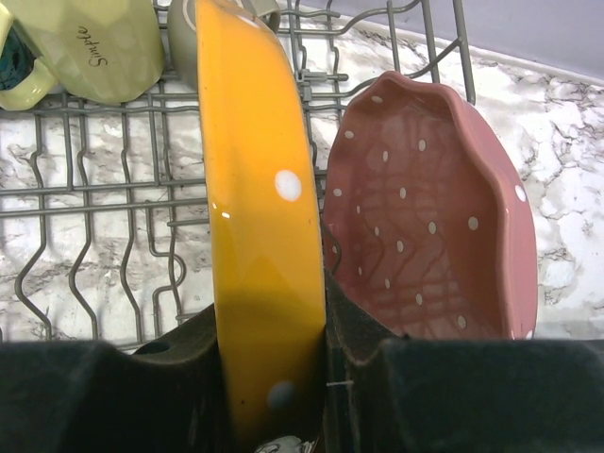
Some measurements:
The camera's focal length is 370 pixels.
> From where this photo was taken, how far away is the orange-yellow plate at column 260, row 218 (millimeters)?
75 millimeters.
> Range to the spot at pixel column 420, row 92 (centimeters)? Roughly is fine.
16 centimeters.
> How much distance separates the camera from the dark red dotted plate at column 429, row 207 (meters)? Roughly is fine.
0.19 meters.
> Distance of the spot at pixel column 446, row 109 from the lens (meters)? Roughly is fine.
0.15 meters.
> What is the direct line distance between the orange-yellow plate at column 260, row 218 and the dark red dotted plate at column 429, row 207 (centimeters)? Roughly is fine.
13 centimeters.
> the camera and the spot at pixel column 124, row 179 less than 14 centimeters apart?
No.
